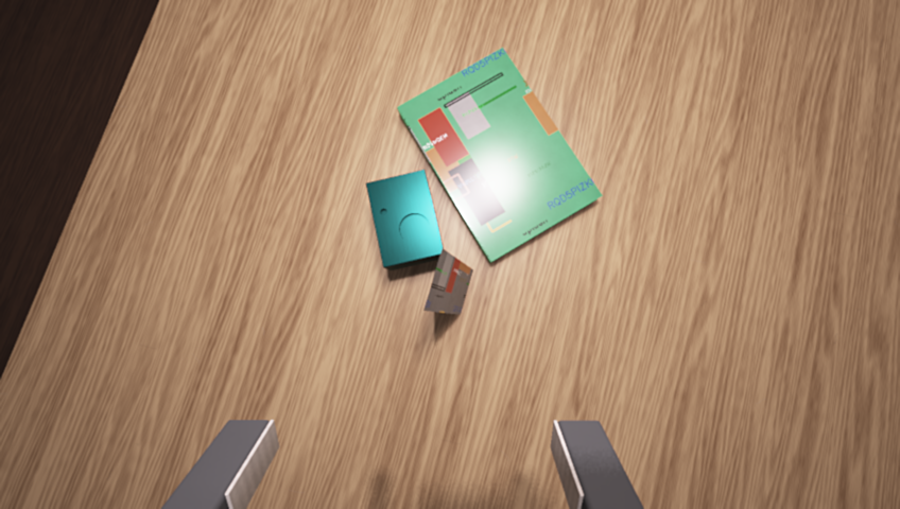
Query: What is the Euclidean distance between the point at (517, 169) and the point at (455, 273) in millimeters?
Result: 122 millimeters.
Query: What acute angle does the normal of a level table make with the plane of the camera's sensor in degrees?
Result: 83°.
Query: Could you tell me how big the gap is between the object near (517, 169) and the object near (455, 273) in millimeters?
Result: 16 millimeters.
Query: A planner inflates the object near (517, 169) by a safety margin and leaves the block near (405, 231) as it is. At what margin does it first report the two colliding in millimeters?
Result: 10 millimeters.
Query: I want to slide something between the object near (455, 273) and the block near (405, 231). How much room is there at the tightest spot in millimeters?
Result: 4 millimeters.
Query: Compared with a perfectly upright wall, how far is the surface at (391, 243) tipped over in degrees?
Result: 90°.
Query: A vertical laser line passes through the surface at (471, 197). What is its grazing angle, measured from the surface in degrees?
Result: 90°.
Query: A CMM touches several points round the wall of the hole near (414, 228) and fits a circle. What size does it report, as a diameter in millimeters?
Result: 27 millimeters.
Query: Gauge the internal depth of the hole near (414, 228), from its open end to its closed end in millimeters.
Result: 3 millimeters.
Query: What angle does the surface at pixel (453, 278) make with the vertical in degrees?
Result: 15°.
